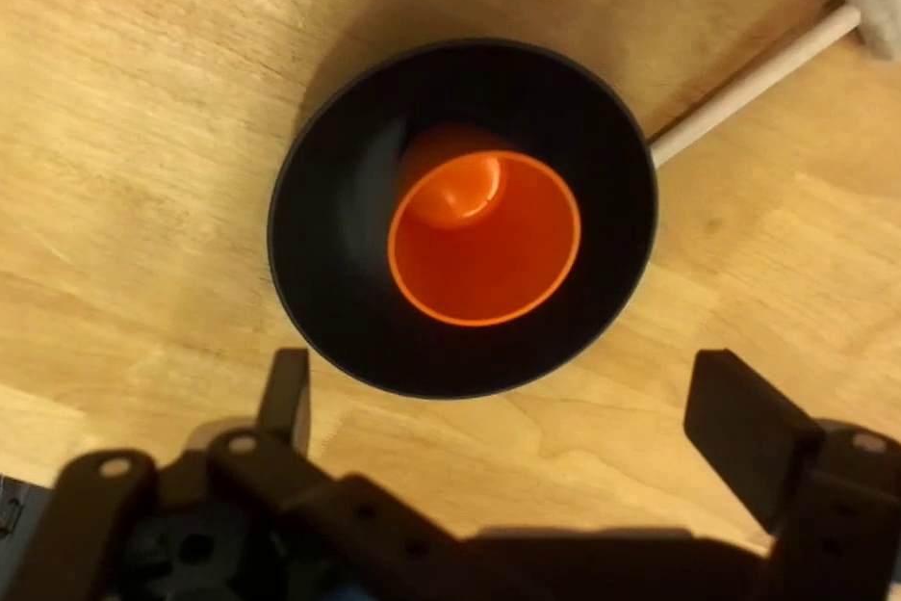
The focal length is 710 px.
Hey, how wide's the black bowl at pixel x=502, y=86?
17.1 cm

